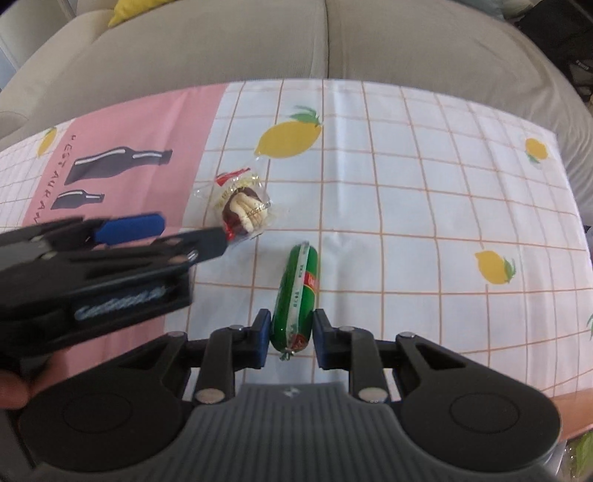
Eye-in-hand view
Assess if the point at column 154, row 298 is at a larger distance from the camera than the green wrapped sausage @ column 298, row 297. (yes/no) No
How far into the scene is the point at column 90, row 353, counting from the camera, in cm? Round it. That's 19 cm.
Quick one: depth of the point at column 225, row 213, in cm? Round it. I'd estimate 20 cm.
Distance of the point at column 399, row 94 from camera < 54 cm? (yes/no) Yes
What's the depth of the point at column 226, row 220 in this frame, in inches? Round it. The point at column 226, row 220 sits about 8 in away.
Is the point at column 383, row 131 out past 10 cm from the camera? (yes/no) Yes
